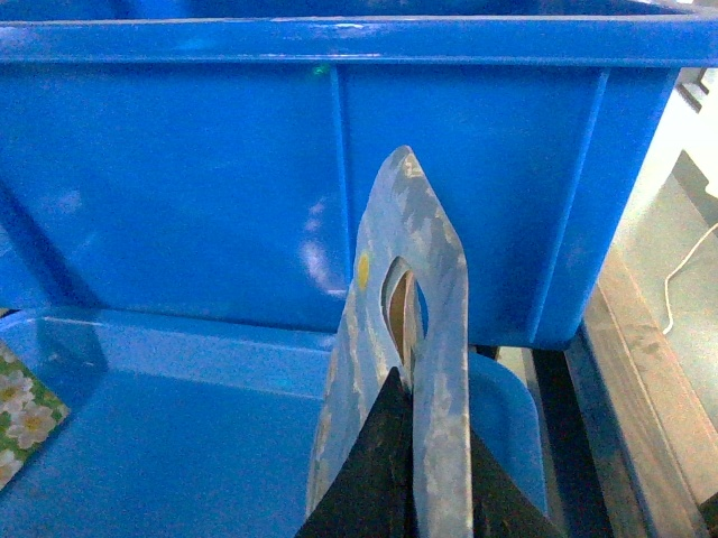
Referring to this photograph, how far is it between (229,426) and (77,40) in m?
0.191

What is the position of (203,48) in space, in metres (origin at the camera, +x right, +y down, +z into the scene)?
(-0.062, -0.088, 0.168)

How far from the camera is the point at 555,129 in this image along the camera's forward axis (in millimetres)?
175

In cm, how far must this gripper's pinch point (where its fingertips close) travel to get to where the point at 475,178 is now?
11.9

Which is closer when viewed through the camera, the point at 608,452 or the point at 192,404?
the point at 608,452

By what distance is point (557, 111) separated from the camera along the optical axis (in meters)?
0.171

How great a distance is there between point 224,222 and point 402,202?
0.146 meters

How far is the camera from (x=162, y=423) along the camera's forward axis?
0.812 ft

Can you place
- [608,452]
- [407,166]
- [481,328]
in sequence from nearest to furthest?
1. [407,166]
2. [608,452]
3. [481,328]

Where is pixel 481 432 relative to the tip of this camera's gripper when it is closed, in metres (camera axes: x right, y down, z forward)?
(0.047, 0.052, 0.117)

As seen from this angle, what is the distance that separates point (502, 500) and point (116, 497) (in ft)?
0.726

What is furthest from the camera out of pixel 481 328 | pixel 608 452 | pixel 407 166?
pixel 481 328

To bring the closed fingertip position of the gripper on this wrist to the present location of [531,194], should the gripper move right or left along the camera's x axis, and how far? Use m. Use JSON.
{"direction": "right", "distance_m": 0.063}

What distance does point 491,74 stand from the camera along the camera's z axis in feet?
0.542

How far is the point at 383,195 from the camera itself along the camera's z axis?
13.0 cm

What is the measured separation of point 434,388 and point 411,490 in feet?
0.055

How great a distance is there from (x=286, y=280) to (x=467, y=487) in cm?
19.2

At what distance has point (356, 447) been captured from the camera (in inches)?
2.80

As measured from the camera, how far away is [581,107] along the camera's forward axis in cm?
16.8

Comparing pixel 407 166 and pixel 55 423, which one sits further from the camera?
pixel 55 423

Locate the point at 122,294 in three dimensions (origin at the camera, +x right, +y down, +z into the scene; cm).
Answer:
(-14.9, 0.9, 27.2)

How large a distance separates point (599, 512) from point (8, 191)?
1.114ft

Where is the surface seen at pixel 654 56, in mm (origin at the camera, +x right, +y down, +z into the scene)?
(98, -76, 151)

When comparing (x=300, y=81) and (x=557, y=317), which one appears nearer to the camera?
(x=300, y=81)

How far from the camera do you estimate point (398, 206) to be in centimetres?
10.7

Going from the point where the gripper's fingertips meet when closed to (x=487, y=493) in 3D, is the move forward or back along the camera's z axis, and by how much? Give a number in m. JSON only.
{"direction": "back", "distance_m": 0.037}

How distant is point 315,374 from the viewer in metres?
0.252
